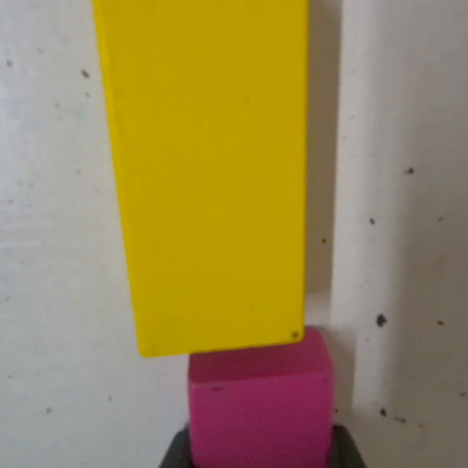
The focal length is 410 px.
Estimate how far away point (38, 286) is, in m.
0.08
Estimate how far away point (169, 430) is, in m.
0.10
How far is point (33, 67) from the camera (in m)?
0.07
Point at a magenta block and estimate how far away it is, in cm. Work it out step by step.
Location: (262, 391)
Opposite edges: (193, 461), (326, 461)
Size in the image = 326 - 193 = 133 px
True size: about 2.7 cm
Distance from the camera = focal length * true size / size in the image = 410 * 2.7 / 133 = 8.3 cm
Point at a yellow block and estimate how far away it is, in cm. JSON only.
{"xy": [201, 4], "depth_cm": 5.8}
